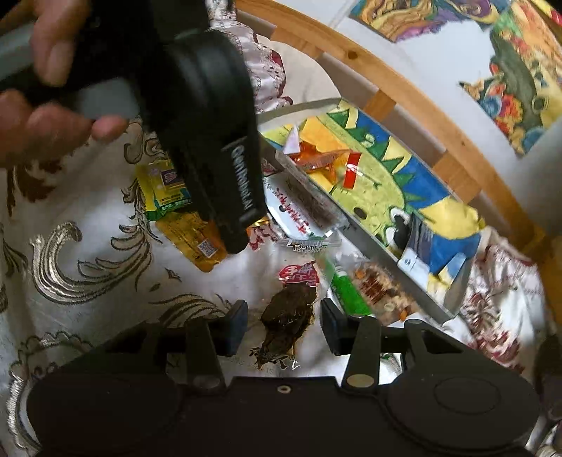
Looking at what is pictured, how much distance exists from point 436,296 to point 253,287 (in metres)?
0.237

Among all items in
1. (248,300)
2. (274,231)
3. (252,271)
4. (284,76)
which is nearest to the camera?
(248,300)

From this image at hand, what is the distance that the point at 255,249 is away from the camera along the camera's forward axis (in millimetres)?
234

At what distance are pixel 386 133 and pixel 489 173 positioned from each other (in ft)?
0.835

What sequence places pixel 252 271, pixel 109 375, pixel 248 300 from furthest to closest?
pixel 252 271 → pixel 248 300 → pixel 109 375

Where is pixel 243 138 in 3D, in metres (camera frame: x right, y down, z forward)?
(-0.014, -0.036, 0.085)

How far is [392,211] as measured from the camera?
35.9 centimetres

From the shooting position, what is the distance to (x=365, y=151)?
0.422m

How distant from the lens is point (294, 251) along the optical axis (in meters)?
0.247

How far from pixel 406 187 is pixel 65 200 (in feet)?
1.510

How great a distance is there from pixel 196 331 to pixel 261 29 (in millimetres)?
634

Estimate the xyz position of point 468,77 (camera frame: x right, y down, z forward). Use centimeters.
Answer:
(40.9, -36.8, 38.7)

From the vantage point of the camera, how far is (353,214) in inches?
12.90

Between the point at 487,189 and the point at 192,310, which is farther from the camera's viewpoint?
the point at 487,189

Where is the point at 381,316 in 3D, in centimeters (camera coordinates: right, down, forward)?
(8.8, 6.7, 22.1)

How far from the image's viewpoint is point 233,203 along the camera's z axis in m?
0.108

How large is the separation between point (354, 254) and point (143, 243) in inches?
8.48

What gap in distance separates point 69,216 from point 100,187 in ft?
0.147

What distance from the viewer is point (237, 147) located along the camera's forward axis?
8.7cm

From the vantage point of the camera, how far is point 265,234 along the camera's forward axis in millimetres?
245

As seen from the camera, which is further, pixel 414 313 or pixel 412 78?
pixel 412 78

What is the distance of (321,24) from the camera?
40.2 cm

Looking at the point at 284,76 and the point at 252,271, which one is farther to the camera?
the point at 284,76
